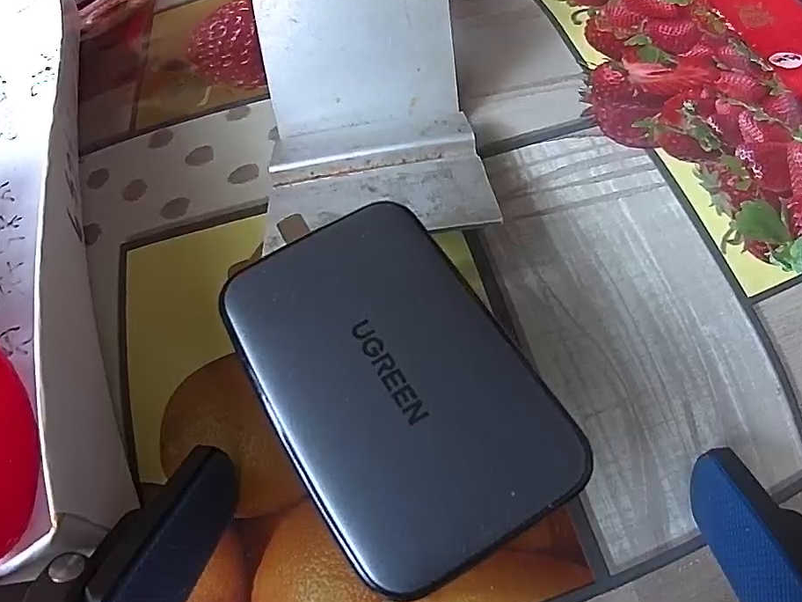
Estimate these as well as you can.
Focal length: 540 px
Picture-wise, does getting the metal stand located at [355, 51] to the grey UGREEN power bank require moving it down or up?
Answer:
down
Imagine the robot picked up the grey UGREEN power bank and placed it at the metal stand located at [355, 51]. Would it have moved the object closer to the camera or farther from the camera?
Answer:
farther
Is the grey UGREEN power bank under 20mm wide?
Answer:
no
